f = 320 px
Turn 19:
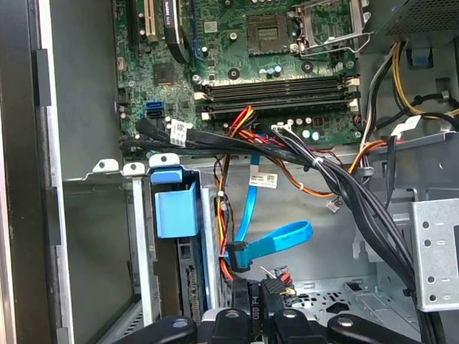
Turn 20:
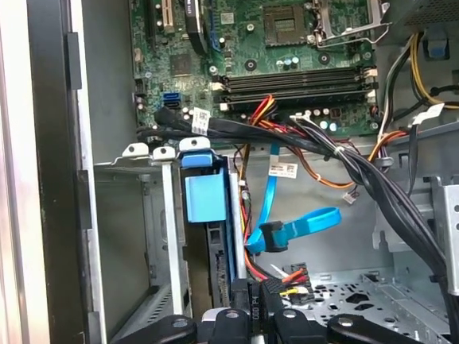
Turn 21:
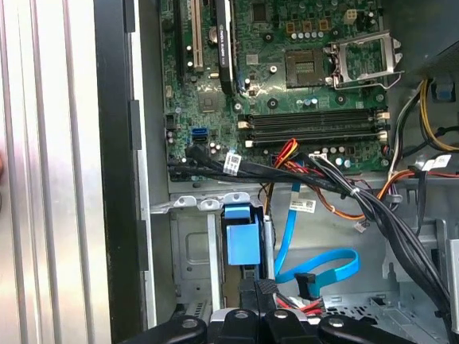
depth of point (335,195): about 14.0 in
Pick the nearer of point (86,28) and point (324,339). point (324,339)
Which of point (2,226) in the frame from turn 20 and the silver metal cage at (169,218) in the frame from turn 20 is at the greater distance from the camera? point (2,226) in the frame from turn 20
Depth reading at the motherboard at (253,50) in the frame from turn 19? about 12.6 in
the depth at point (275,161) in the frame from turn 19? about 11.0 in
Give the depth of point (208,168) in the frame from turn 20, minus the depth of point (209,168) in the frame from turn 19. -5.5 in
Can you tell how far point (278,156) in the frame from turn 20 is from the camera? about 12.0 in
